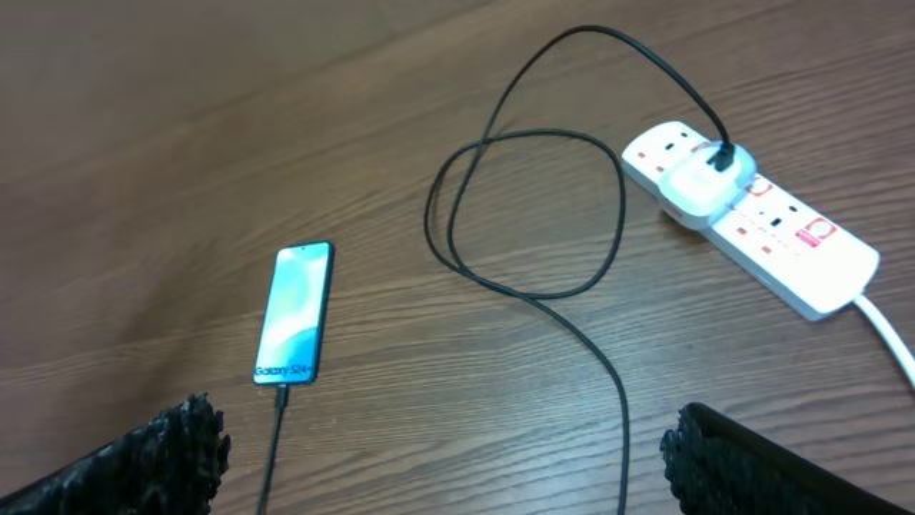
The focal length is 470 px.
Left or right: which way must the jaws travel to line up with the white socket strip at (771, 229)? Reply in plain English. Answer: Horizontally, the white socket strip at (771, 229) is offset from the gripper to the right.
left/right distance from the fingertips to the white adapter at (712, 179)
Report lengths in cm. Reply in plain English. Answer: Measured left/right from the fingertips, the white adapter at (712, 179) sits 19.7 cm right.
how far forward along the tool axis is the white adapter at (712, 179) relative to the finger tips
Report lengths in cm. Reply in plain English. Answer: The axial distance from the jaws to the white adapter at (712, 179) is 27.7 cm.
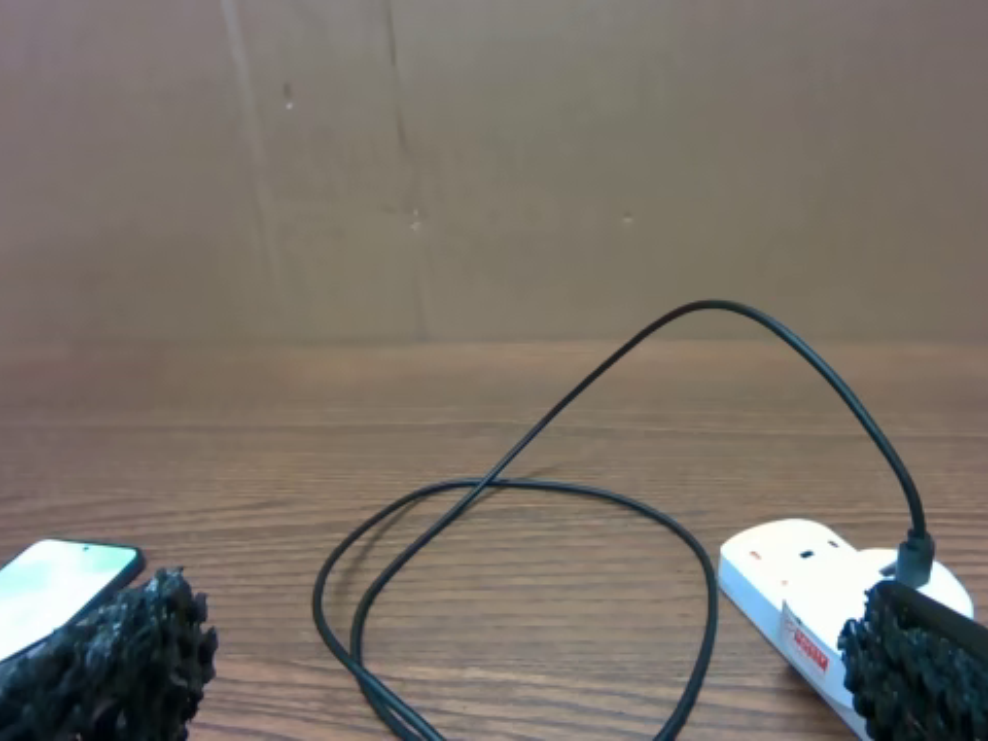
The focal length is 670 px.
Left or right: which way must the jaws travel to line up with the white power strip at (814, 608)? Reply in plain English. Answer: Horizontally, the white power strip at (814, 608) is offset from the gripper to the right.
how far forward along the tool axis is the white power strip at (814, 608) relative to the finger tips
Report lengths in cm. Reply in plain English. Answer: The axial distance from the jaws to the white power strip at (814, 608) is 12.8 cm.
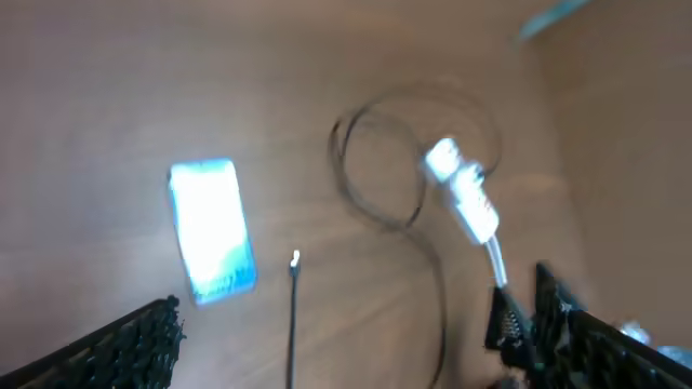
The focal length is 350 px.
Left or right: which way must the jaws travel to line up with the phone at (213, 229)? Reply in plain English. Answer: Horizontally, the phone at (213, 229) is offset from the gripper to the left.
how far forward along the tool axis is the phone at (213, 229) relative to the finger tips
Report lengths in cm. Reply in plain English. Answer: The axial distance from the jaws to the phone at (213, 229) is 28.9 cm.
